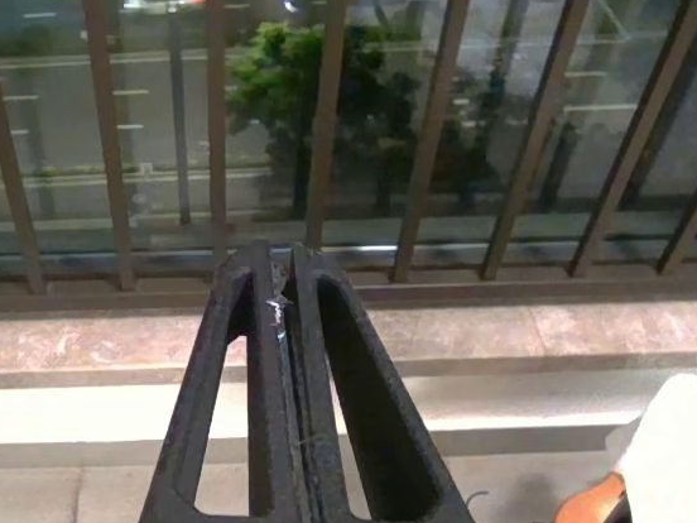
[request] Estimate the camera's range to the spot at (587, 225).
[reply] It's roughly 115.5 centimeters from the lens.
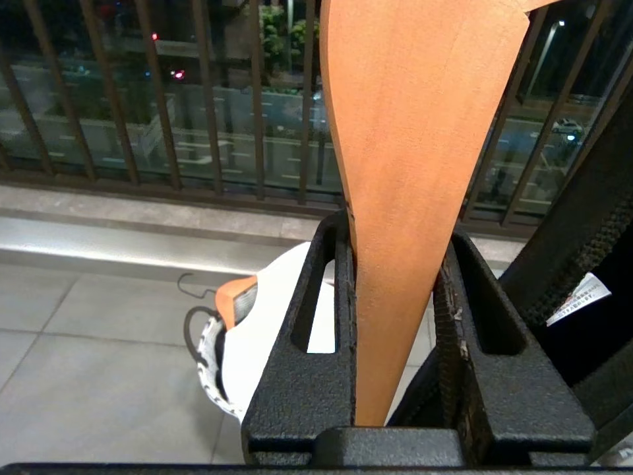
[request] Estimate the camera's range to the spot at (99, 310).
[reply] It's roughly 137.5 centimeters from the lens.
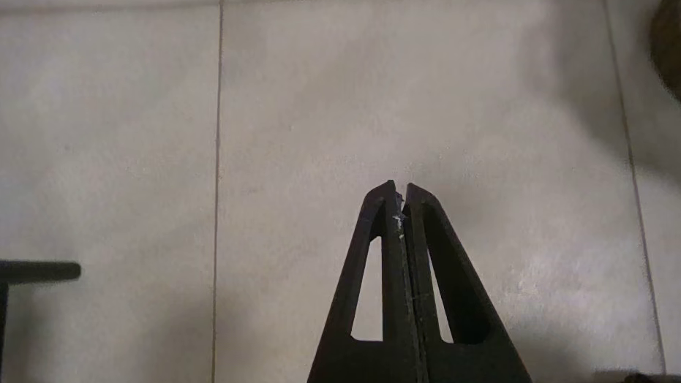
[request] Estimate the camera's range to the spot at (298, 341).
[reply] It's roughly 62.3 centimeters from the lens.
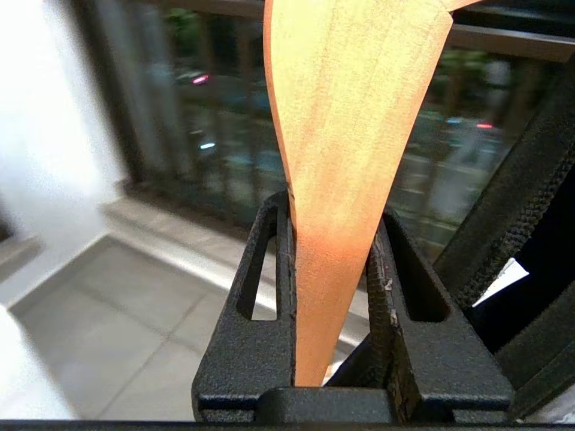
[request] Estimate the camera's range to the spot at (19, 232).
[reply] It's roughly 144.1 centimeters from the lens.
